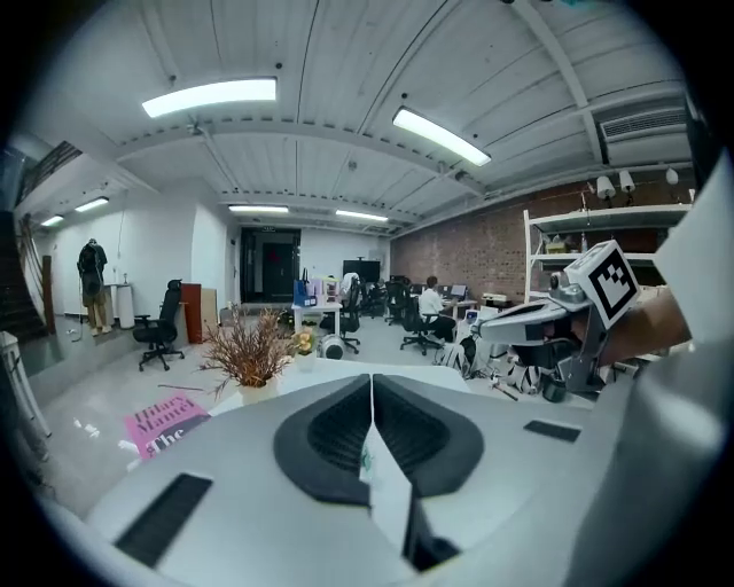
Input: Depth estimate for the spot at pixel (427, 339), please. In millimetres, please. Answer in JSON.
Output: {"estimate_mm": 2704}
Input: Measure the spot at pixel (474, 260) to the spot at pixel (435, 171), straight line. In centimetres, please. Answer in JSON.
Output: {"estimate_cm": 177.4}
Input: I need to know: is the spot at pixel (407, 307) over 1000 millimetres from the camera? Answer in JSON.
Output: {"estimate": true}
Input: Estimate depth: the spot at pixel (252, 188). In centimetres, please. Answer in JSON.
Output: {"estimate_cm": 274.8}
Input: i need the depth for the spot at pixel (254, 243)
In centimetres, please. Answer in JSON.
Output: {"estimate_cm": 421.4}
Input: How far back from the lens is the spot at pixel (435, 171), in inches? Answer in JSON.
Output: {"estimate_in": 82.6}
